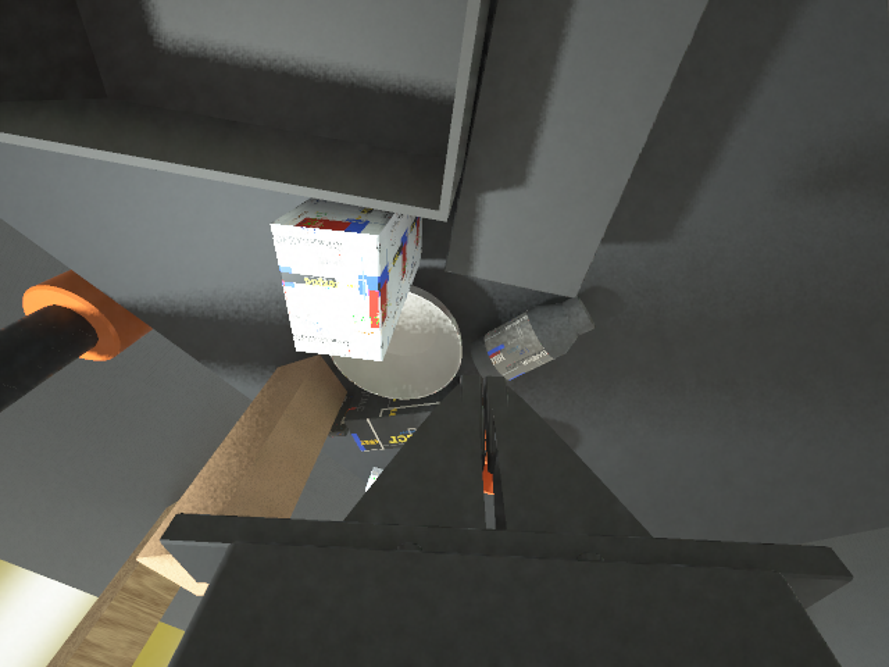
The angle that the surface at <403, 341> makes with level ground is 0 degrees.
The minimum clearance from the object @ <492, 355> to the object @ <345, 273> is 8.3 centimeters.
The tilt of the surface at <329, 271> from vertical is 90 degrees.
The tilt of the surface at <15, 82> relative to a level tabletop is 90 degrees.
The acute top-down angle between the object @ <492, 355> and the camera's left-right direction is 38 degrees.
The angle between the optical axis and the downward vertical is 35 degrees.
